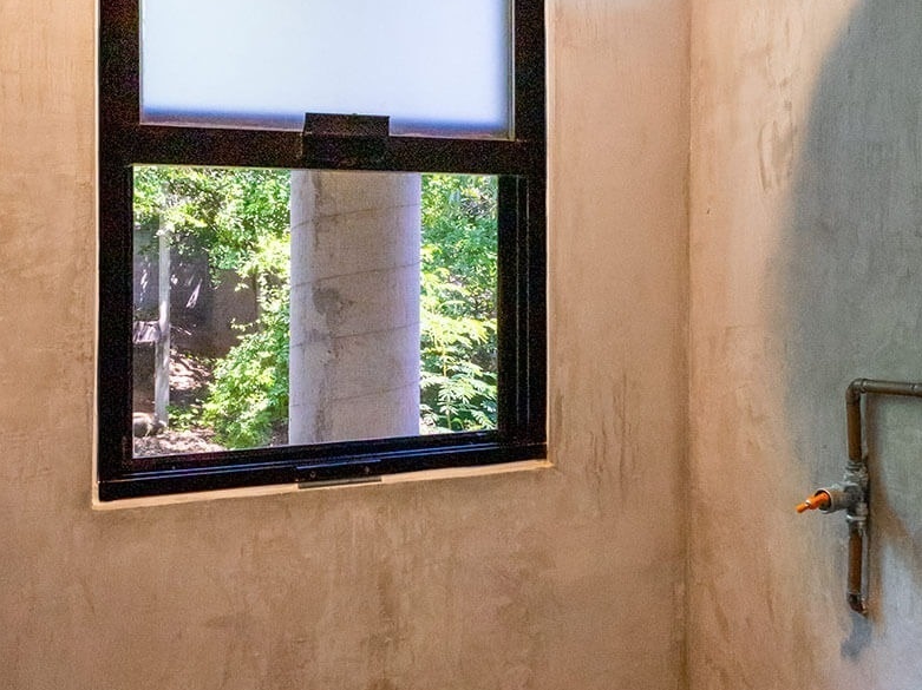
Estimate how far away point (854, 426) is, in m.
1.452
